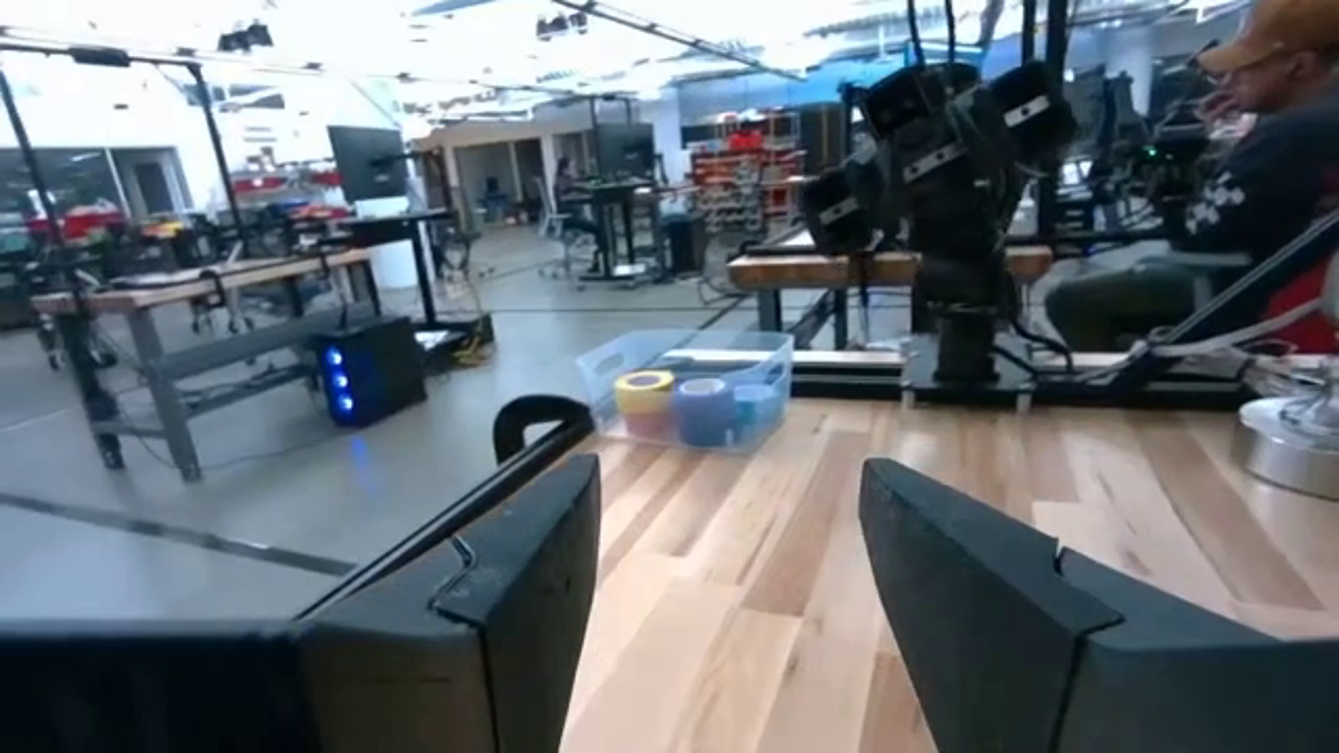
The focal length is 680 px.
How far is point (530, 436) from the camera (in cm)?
69.8
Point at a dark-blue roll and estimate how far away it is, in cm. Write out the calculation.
Location: (704, 396)
Edge pixels: (676, 413), (735, 413)
Size in pixels = 735 - 676 = 59 px
Physical size ≈ 5.8 cm
Distance from the camera = focal length × physical size / size in pixels = 680 × 5.8 / 59 = 66.8 cm
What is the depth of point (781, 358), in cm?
68.0
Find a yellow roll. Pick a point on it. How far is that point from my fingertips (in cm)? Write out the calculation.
Where the fingertips would meet: at (737, 501), depth ≈ 11.0 cm
Yellow roll: at (643, 388), depth ≈ 67.7 cm
Forward = object depth - fingertip depth = 67.7 - 11.0 = 56.7 cm
Right of the fingertips ≈ -4.1 cm
Down from the fingertips ≈ -1.4 cm
Distance = √(forward² + right² + down²) = √(56.7² + (-4.1)² + (-1.4)²) = 56.9 cm
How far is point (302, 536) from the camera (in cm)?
239.5
